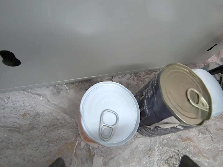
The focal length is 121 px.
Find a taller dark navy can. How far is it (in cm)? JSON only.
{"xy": [184, 95], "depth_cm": 13.8}
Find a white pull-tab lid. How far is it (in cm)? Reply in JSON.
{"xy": [109, 114], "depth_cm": 14.6}
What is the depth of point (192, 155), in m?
0.237
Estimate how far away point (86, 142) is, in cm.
17.3
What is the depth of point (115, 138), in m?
0.137
